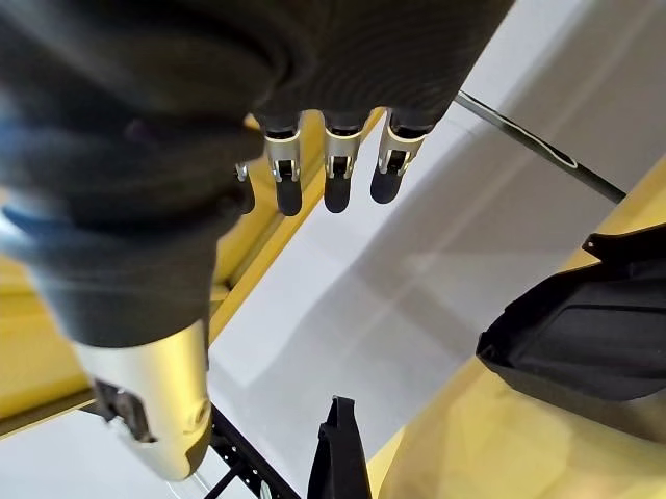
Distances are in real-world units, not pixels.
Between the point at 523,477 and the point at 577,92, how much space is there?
0.788m

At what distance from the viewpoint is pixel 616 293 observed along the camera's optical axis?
0.243 meters

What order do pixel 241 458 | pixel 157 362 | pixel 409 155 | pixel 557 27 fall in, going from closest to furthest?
1. pixel 157 362
2. pixel 409 155
3. pixel 241 458
4. pixel 557 27

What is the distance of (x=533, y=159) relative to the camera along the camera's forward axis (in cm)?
71.8

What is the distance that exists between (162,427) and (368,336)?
0.788m

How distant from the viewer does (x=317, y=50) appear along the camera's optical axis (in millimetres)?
63

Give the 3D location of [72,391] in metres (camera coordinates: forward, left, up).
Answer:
(0.445, 0.331, -0.170)

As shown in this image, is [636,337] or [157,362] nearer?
[157,362]

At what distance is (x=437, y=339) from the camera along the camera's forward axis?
78.5cm

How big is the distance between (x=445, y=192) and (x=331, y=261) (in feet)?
1.059

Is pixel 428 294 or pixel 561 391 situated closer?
pixel 561 391

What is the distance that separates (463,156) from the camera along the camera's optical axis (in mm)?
762

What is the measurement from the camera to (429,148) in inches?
30.94

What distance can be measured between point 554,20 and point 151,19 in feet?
3.202

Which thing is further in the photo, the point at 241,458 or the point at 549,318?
the point at 241,458

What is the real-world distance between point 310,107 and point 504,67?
87.2cm

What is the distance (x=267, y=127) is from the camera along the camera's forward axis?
127mm

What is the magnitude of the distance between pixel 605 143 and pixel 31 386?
3.439 feet

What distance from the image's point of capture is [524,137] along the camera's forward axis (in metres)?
0.722

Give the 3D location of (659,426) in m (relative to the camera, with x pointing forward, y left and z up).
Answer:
(0.136, -0.145, -0.068)

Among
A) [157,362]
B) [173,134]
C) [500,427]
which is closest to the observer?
[173,134]

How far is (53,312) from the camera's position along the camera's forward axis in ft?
0.216

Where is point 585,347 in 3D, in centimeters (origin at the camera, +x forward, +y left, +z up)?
(24.2, -19.6, -6.0)
